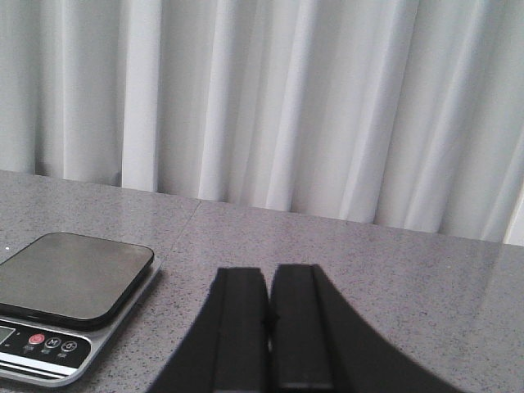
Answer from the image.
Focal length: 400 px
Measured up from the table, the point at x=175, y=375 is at two hundred twenty-three millimetres.
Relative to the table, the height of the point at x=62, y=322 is twenty-eight millimetres.
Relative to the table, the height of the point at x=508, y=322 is zero millimetres.
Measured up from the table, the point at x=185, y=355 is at two hundred twenty-three millimetres.
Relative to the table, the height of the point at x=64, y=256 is thirty-seven millimetres.
